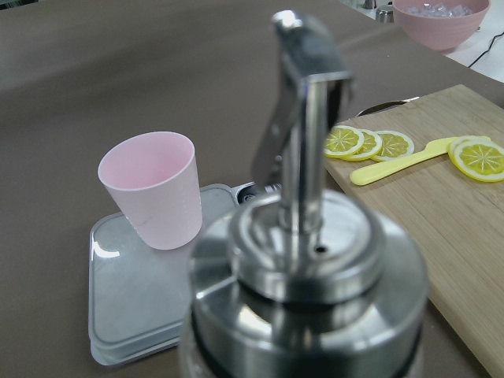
**How long is the cup at its longest point in inches? Round it.**
It comes to about 4 inches.

**If I'm looking through this camera, how far away is the cup in inches? Round it.**
About 13 inches from the camera.

**Before the grasp: does the cup fit within a 5 inches grip aperture? Yes or no?**
yes

